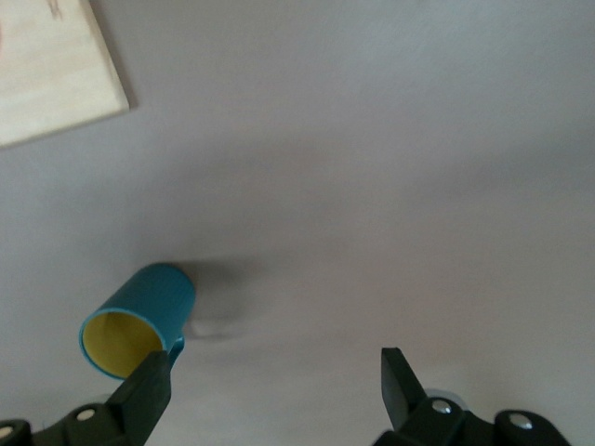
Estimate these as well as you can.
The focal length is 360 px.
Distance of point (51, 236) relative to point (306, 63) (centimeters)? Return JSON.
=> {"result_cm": 33}
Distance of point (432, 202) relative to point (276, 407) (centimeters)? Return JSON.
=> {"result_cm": 32}
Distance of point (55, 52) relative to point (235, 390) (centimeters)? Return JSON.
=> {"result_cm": 42}
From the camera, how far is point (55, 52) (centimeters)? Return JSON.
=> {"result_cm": 32}
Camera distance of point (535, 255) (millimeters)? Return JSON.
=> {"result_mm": 378}
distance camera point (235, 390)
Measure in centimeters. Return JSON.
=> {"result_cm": 46}
